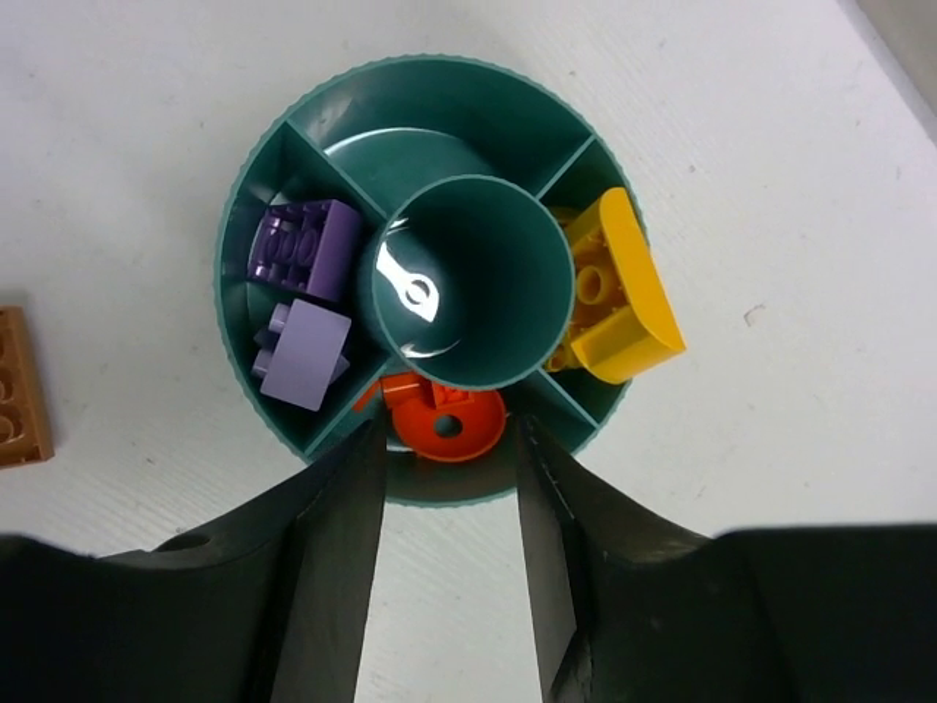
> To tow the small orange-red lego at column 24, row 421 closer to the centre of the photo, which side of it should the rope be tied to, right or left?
right
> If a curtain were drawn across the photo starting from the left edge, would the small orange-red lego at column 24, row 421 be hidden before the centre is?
yes
